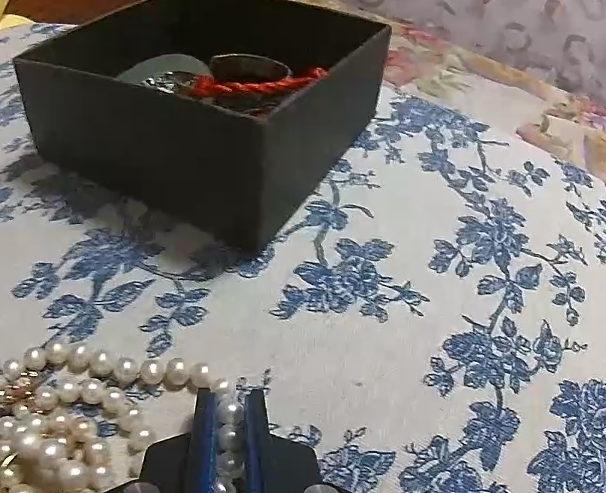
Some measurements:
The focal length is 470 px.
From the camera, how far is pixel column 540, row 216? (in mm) 211 mm
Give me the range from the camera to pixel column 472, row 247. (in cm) 18.7 cm
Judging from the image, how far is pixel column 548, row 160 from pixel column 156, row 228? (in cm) 22.5 cm
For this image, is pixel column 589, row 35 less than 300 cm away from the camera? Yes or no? Yes
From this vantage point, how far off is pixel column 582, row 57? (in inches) 62.2 in
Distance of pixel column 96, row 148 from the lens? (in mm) 172 mm
